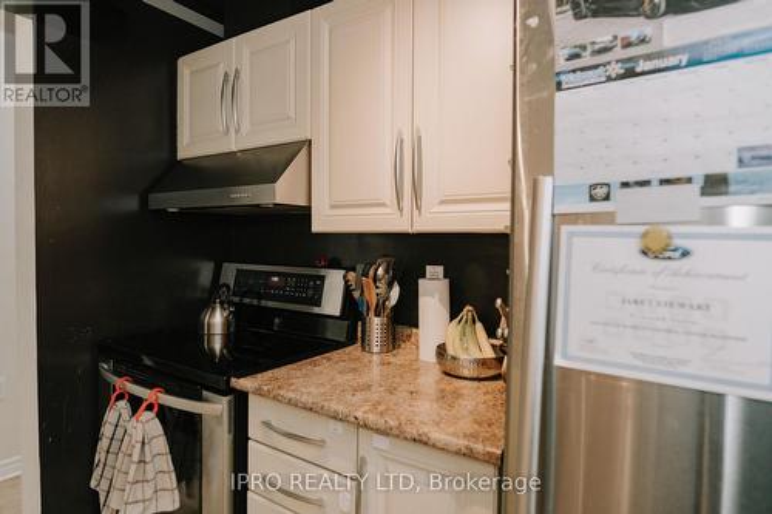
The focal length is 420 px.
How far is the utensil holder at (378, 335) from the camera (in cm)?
156.5
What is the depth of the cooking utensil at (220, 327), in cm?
172.0
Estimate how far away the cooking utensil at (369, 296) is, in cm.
157.4
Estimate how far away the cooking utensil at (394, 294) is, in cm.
162.0
